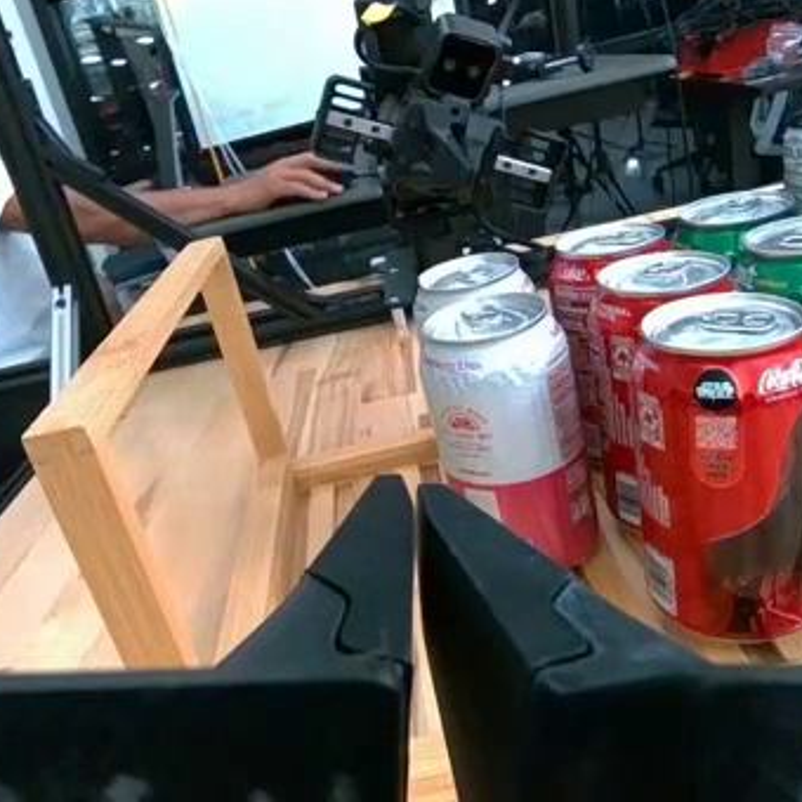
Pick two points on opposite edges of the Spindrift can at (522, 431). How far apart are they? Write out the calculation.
Physical span ≈ 6.0 cm
Edges: (440, 445), (579, 422)
Span in pixels = √((579 − 440)² + (445 − 422)²) = 141 px
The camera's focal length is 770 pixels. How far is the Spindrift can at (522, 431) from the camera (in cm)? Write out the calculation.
Distance = focal length × physical span ÷ span in pixels = 770 × 6.0 ÷ 141 = 32.8 cm
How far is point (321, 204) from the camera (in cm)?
113.7
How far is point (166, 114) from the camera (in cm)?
303.7
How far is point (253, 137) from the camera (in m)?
3.379
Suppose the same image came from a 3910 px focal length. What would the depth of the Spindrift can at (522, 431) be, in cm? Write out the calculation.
Distance = focal length × physical span ÷ span in pixels = 3910 × 6.0 ÷ 141 = 166.4 cm
